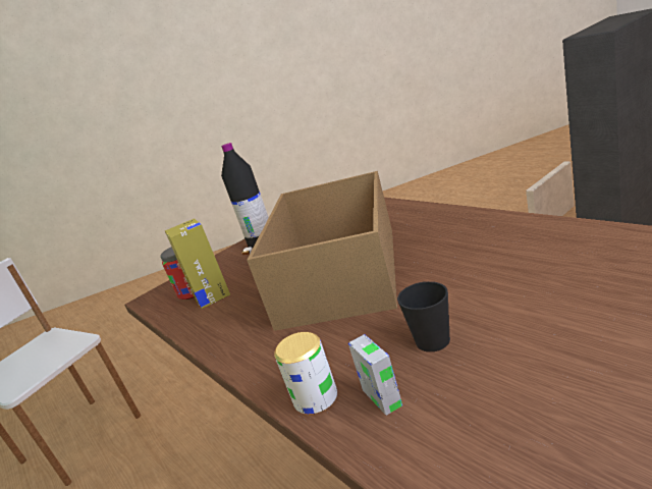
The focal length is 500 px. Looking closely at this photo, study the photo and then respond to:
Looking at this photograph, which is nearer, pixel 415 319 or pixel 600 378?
pixel 600 378

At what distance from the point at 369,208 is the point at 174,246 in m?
0.494

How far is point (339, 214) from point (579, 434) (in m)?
0.808

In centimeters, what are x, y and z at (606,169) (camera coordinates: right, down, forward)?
(104.4, -27.9, 184.3)

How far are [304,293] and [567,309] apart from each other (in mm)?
476

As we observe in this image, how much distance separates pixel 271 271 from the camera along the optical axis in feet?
3.180

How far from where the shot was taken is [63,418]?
2497 millimetres

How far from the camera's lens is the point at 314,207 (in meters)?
1.303

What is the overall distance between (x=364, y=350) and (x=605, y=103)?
1.520 metres

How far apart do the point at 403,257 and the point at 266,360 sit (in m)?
0.417

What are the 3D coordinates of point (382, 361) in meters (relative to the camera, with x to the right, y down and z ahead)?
(0.080, 0.165, 0.701)

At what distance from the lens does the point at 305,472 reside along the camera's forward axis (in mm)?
1777

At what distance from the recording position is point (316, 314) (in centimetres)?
100.3

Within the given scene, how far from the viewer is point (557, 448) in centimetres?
60.6

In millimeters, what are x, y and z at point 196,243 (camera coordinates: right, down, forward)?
(-306, -1, 1166)

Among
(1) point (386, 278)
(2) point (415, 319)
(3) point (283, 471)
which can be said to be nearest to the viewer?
(2) point (415, 319)

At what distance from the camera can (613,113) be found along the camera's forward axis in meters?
1.735

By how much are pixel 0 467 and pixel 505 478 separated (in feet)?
8.279

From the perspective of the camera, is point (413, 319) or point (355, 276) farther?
point (355, 276)

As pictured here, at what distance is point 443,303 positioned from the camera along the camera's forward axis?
79.2cm

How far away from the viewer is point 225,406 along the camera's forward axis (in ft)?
7.305

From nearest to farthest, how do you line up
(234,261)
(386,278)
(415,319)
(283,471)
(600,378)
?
(600,378), (415,319), (386,278), (234,261), (283,471)

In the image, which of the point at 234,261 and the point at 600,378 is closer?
the point at 600,378
